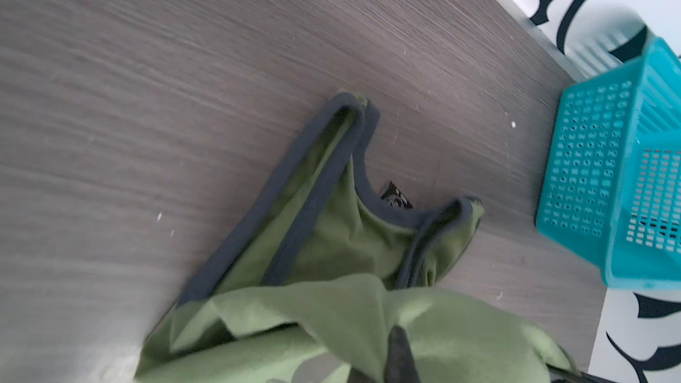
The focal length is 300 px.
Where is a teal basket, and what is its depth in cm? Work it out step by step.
Position in the image: (614, 149)
Endpoints: (608, 285), (658, 38)
Apparent size = sqrt((658 - 608)**2 + (285 - 38)**2) = 252 px
Physical size ~ 26.0 cm
Distance from the camera = focal length * physical size / apparent size = 300 * 26.0 / 252 = 31.0 cm
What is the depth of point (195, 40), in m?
0.19
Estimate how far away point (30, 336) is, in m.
0.17
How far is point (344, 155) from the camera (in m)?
0.25
